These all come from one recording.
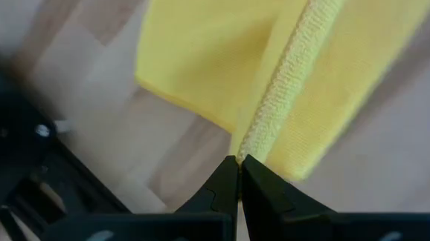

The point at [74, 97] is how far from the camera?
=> 22.0 centimetres
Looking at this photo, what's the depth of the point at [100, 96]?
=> 21.5 centimetres
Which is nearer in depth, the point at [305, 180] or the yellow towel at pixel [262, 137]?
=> the yellow towel at pixel [262, 137]
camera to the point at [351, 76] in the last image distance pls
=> 17.5 centimetres
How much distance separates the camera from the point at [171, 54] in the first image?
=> 19.4 centimetres
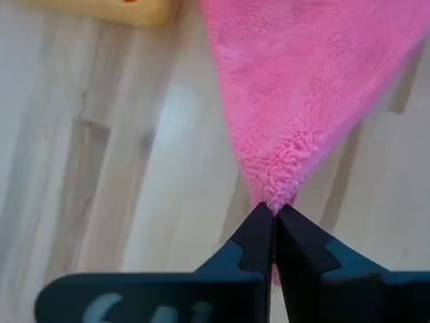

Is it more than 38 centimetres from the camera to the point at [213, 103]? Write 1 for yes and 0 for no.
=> 0
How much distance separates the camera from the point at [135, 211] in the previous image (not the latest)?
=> 22.5 centimetres
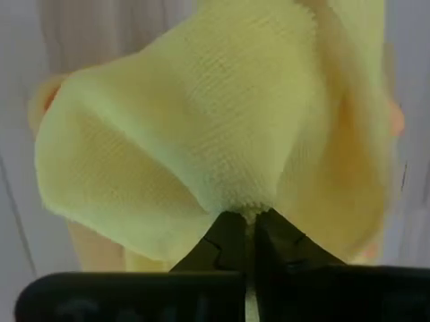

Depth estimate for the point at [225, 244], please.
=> 7.0 centimetres
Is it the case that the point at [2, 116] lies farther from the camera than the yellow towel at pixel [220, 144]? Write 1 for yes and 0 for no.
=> 1
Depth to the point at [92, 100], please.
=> 11.0 centimetres
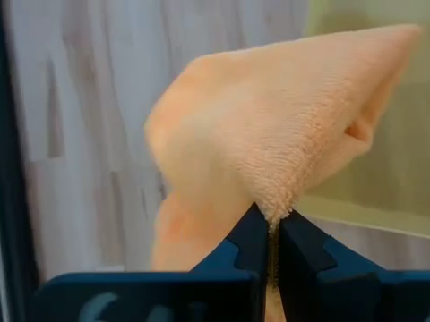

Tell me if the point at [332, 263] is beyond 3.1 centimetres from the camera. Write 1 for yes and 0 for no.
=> 1
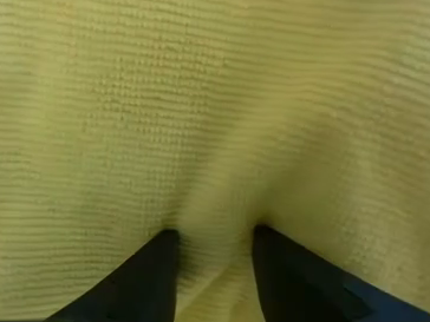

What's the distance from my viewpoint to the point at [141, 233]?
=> 10.0 centimetres
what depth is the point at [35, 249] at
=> 9.2 centimetres
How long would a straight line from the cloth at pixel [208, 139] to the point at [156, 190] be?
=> 1.9 centimetres
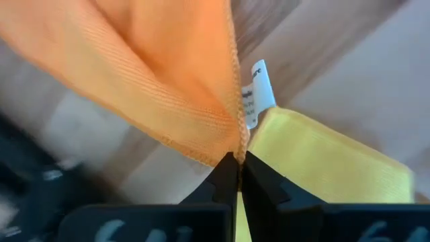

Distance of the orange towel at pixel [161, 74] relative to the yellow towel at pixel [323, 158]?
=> 12.7 centimetres
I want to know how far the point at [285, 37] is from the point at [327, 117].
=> 6.3 centimetres
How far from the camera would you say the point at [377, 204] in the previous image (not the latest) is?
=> 9.6 centimetres
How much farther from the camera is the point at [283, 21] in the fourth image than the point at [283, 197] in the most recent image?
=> 20.2 centimetres
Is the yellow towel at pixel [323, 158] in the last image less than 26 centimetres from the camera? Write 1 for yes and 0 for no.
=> 1
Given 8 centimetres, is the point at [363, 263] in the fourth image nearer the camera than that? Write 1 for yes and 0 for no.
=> 1
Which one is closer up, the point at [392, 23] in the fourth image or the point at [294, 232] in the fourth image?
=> the point at [294, 232] in the fourth image
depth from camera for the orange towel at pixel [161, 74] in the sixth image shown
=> 15.2 centimetres
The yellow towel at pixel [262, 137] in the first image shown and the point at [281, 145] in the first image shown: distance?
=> 6.8 centimetres
